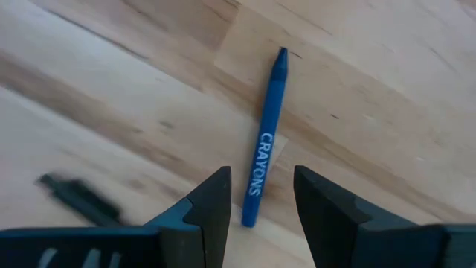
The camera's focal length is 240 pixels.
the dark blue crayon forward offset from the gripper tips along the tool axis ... 1.0 centimetres.
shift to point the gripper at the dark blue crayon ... 0.0 centimetres left, 1.6 centimetres up.
